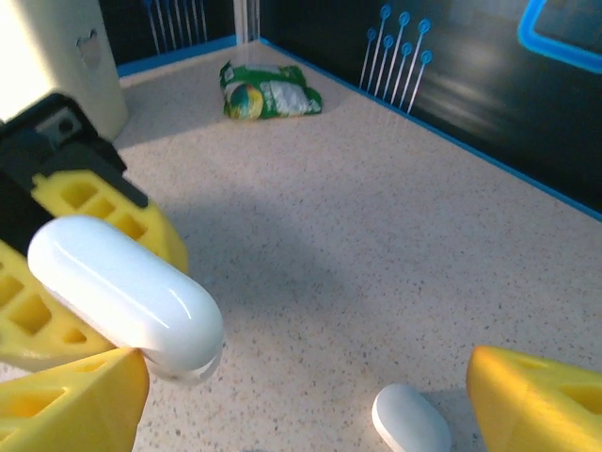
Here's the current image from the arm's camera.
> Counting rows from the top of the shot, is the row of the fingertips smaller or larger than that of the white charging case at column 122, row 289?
larger
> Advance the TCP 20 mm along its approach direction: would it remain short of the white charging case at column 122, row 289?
no
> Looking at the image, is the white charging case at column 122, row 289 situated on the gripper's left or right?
left
